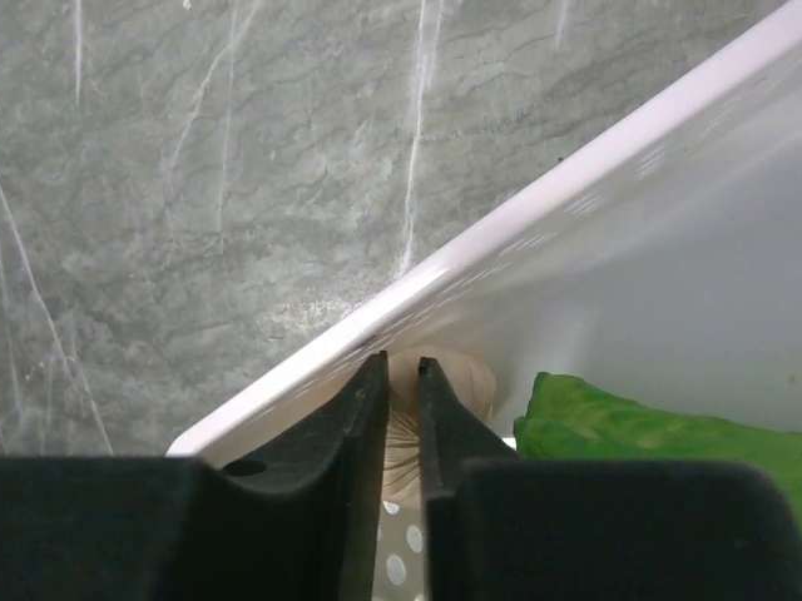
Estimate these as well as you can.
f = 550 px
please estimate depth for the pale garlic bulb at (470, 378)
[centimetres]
16.7
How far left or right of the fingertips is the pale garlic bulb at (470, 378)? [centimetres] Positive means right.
2.0
